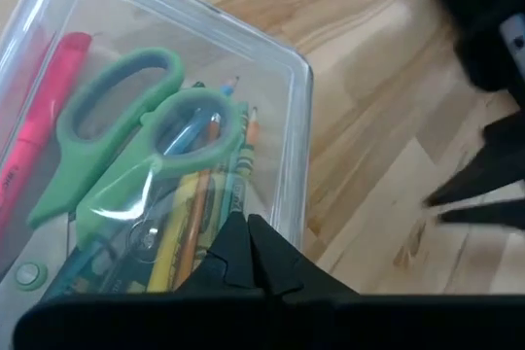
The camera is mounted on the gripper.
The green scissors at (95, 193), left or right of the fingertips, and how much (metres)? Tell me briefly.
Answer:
0.054 m left, approximately.
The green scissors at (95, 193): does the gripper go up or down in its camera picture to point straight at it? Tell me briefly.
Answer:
That's a move up.
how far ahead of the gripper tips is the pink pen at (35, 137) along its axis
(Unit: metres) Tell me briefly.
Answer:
Approximately 0.014 m.
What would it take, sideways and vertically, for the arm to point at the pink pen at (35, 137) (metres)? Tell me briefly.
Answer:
The offset is 0.078 m left and 0.030 m up.
